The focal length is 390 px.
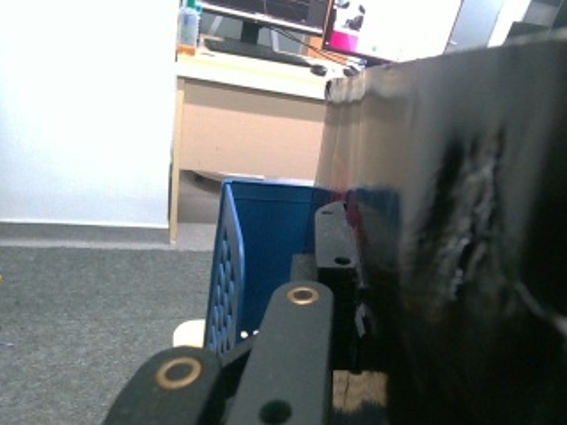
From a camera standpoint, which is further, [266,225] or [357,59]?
[357,59]

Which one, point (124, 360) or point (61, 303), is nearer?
point (124, 360)

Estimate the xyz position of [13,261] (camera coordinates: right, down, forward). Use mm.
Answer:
(-923, 168, 1402)

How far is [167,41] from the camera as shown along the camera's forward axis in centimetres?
124.8

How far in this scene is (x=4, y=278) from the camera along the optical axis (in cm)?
132.8

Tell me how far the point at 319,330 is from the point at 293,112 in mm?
1462

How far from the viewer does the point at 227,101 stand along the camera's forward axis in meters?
1.400

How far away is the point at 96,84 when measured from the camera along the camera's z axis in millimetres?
1272

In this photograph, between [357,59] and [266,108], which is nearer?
[266,108]

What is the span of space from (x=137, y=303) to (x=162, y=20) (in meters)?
0.910

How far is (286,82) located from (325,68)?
305mm

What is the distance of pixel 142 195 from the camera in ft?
4.959

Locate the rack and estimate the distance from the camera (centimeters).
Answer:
[261, 247], 27.7 centimeters

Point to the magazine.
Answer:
(527, 231)

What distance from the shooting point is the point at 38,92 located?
1.256 metres

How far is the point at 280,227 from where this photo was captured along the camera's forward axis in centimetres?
27.4

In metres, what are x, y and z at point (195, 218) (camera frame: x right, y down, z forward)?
(-0.401, 0.029, 1.830)

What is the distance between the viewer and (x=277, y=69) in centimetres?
149.8

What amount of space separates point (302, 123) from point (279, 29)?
500 mm
